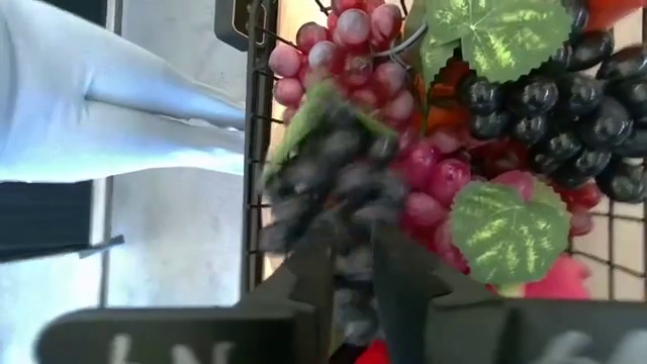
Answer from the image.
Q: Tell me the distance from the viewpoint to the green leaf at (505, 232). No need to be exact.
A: 6 inches
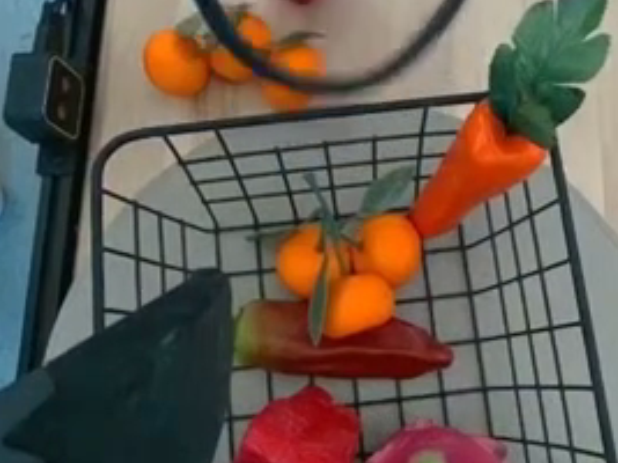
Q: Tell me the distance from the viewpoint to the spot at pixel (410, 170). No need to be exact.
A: 17 inches
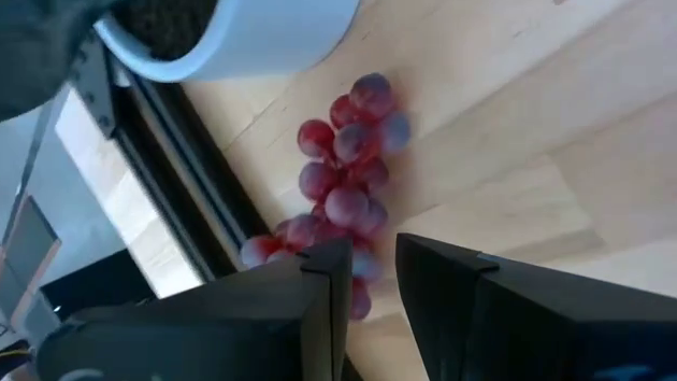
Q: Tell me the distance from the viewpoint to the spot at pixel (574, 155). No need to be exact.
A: 5 inches
